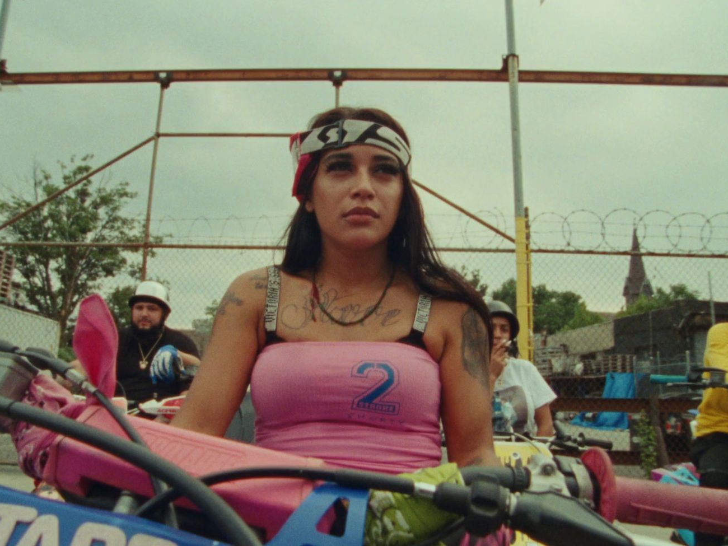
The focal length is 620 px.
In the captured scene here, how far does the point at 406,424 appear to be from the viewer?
1442mm

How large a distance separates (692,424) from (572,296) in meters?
5.34

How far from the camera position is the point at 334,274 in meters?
1.84

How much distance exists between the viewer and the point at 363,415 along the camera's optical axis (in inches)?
55.6

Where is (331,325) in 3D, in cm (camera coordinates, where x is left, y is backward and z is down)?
(9, -165, 14)

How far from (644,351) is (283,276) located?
35133mm

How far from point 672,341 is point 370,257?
32843mm

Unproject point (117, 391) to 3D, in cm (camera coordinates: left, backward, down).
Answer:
(197, -485, 95)

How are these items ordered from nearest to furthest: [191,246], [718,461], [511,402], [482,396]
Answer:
[482,396] → [718,461] → [511,402] → [191,246]

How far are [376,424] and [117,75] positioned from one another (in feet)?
23.3

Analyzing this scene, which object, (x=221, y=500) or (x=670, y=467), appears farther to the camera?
(x=670, y=467)

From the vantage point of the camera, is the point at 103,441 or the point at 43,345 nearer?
the point at 103,441

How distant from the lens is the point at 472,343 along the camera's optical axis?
164 cm

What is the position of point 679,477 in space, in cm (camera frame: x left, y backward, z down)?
(-205, -415, 134)

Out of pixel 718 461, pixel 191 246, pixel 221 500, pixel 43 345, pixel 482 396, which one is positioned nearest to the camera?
pixel 221 500

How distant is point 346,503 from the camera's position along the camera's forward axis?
78 cm

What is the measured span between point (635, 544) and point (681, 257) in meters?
6.80

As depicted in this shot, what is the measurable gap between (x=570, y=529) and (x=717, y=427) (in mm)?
3685

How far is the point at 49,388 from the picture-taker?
3.03 feet

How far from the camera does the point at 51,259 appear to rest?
27159 millimetres

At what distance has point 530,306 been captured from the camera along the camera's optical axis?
6264 mm

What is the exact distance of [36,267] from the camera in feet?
88.9

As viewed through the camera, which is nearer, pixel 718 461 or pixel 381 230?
pixel 381 230
